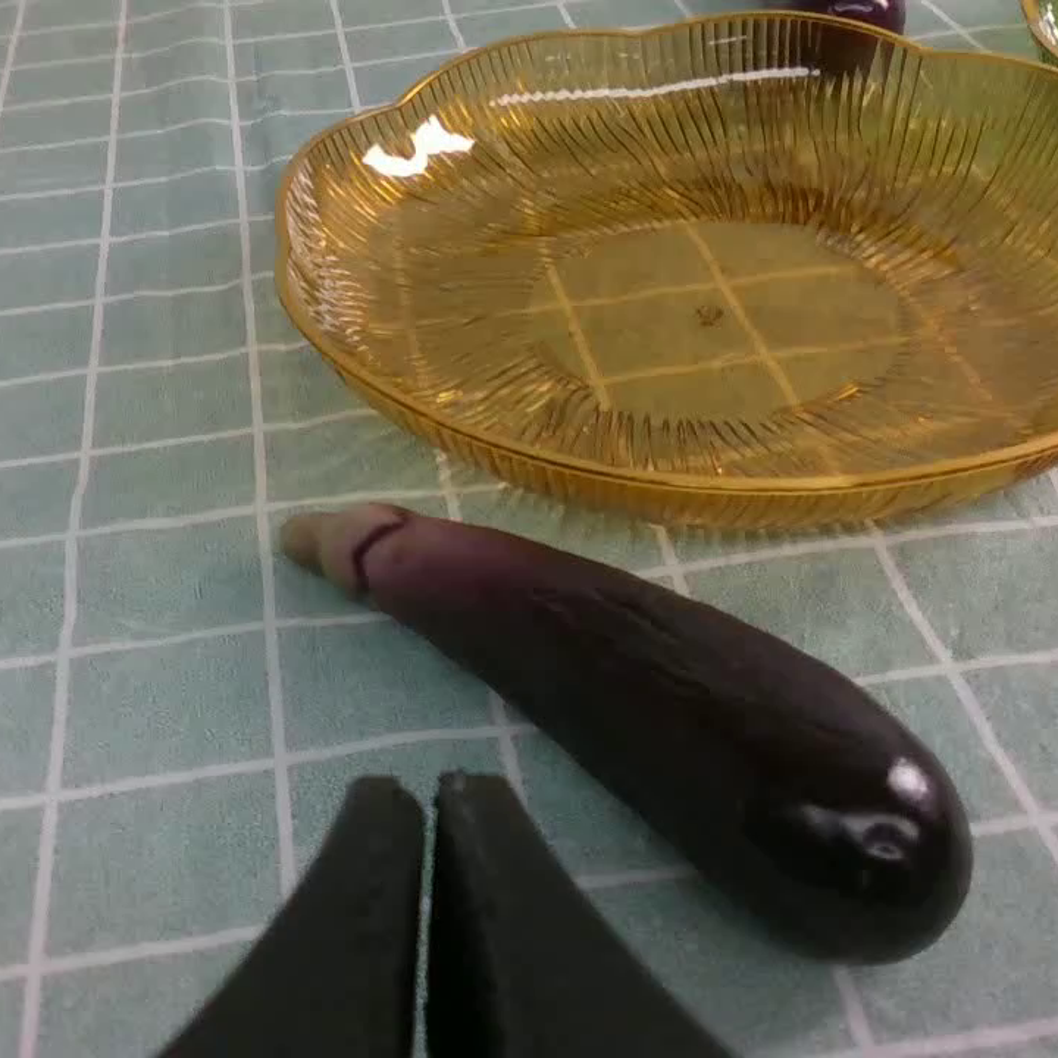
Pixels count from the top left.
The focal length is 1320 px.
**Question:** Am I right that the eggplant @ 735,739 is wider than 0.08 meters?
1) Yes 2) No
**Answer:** 2) No

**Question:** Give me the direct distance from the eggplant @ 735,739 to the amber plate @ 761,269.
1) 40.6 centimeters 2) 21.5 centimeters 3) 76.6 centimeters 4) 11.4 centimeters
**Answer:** 2) 21.5 centimeters

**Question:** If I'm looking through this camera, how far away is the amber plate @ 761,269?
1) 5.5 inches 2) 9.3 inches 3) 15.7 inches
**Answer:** 3) 15.7 inches

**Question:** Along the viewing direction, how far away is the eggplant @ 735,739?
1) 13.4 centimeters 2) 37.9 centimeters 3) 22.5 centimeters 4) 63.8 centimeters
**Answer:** 3) 22.5 centimeters

